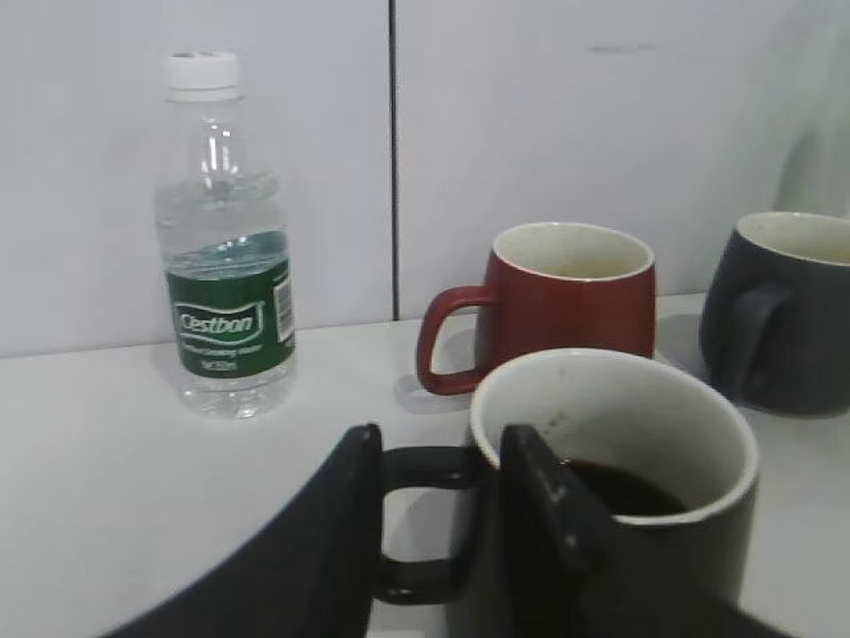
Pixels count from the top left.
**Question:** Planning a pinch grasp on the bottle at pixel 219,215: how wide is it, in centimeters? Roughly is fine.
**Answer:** Approximately 6cm.

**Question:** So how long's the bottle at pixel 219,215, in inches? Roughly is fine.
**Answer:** Approximately 7in.

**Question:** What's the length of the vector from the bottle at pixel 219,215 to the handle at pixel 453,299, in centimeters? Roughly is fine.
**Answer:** Approximately 12cm.

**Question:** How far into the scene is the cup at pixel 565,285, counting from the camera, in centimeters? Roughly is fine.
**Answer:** Approximately 29cm.

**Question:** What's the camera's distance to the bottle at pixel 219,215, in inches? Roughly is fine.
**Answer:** Approximately 12in.

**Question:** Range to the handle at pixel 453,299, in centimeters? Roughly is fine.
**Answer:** Approximately 31cm.

